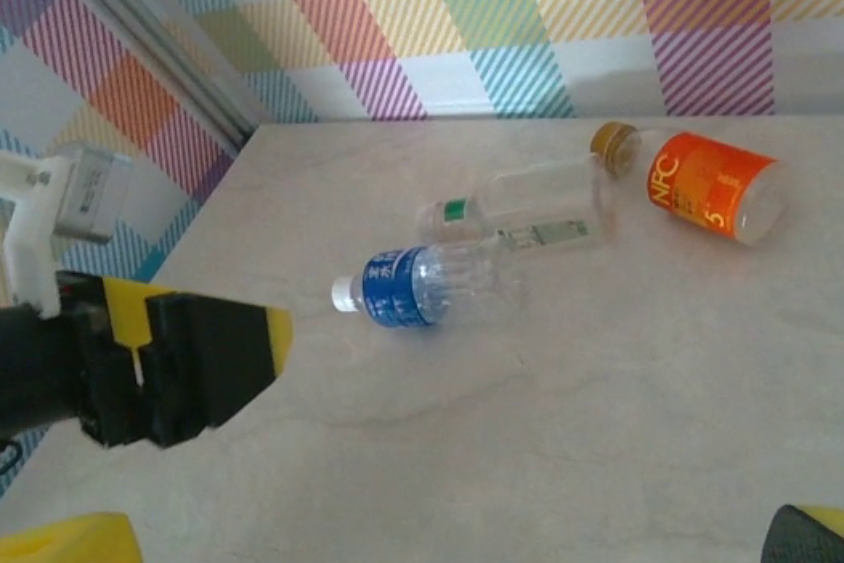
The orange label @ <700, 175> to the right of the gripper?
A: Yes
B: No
A
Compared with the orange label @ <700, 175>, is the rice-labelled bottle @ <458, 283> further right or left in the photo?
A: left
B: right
A
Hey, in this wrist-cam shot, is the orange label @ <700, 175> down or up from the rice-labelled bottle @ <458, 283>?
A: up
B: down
A
